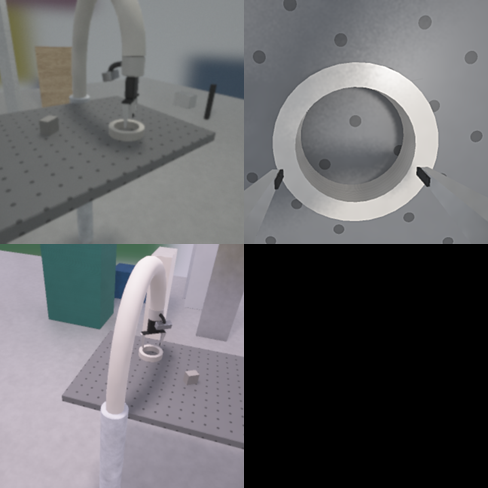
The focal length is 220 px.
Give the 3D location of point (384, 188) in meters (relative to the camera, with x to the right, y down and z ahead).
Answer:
(0.012, 0.046, 0.152)

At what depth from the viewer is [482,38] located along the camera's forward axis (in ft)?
0.525

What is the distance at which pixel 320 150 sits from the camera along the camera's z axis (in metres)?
0.159

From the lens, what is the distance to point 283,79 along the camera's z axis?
14.4 cm

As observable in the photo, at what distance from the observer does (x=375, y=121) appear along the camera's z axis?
161 mm

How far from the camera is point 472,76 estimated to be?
0.540 feet

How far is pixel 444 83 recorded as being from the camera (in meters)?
0.163

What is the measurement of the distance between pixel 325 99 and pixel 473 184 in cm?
13.2

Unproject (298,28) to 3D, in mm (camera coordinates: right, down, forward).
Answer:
(-45, -63, 140)

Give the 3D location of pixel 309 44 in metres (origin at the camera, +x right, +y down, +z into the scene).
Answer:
(-0.039, -0.053, 0.143)

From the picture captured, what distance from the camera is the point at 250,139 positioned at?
0.488 ft

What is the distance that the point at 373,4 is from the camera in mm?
144

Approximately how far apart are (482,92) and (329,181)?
0.417ft

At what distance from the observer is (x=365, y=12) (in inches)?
5.69
